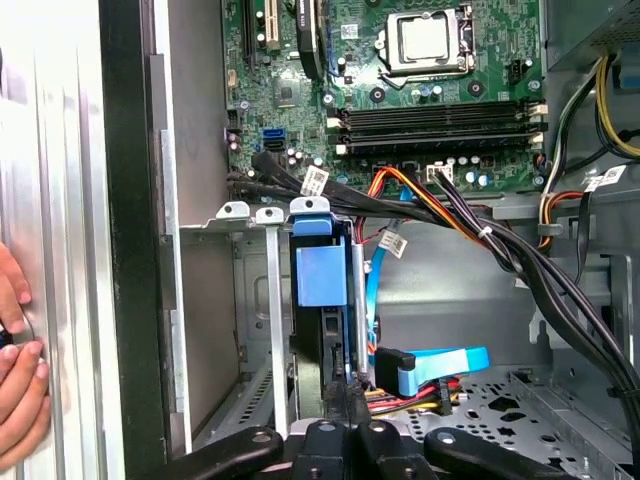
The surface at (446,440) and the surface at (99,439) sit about 36 centimetres from each other.
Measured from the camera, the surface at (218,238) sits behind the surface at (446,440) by 19 centimetres.
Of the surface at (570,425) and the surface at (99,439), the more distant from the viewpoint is the surface at (99,439).
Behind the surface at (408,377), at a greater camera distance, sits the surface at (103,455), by 22 centimetres.
